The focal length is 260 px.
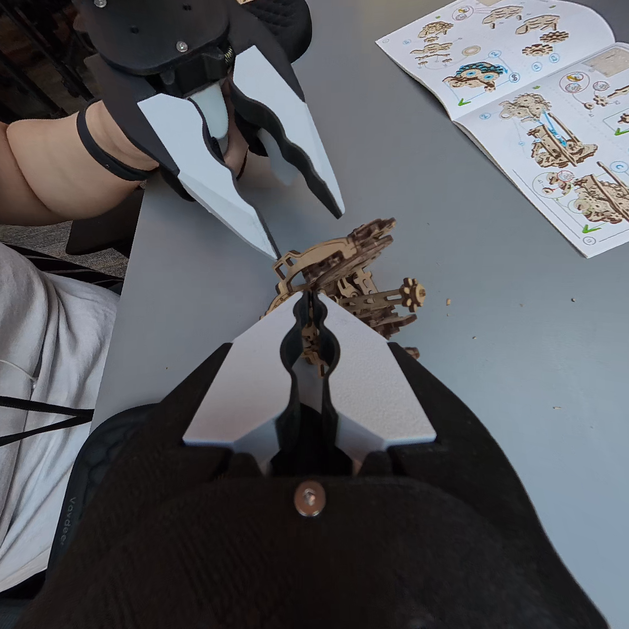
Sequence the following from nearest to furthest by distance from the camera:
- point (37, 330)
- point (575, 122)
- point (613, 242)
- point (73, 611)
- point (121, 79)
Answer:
point (73, 611)
point (121, 79)
point (613, 242)
point (575, 122)
point (37, 330)

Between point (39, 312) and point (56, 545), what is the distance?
0.660 ft

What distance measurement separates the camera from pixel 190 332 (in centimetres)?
21.1

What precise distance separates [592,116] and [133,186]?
41.8 cm

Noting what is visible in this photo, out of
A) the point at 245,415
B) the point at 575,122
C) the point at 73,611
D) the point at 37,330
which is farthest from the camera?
the point at 37,330

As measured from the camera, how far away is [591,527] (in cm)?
12.5

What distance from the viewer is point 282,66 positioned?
0.489ft

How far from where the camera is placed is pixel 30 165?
0.891ft

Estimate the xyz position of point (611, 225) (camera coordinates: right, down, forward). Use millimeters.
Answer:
(190, -57, 169)

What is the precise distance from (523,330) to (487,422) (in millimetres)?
60

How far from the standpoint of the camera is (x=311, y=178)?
15.3 cm

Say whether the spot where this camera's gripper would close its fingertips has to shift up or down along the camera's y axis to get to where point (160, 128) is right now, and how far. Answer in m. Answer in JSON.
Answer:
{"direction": "up", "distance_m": 0.082}

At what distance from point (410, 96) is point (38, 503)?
0.487 meters

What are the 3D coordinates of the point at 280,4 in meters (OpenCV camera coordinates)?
(-0.041, -0.375, 0.318)

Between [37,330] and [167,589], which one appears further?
[37,330]

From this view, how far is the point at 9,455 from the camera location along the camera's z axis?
8.43 inches

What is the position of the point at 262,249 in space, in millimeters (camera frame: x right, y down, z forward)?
(-29, -36, 146)

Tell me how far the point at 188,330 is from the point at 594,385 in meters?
0.264

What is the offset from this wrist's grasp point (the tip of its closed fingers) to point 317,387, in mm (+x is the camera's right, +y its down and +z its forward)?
(4, 62, 22)

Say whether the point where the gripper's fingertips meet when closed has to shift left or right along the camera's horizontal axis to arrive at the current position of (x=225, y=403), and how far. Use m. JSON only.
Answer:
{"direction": "left", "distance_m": 0.023}

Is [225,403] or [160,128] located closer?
[225,403]

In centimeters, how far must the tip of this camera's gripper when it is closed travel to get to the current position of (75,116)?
29.6

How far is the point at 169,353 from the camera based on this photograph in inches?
8.20

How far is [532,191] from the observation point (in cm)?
18.8

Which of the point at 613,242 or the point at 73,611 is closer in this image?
the point at 73,611

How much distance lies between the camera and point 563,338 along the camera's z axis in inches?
6.06

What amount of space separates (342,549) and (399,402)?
0.038 m
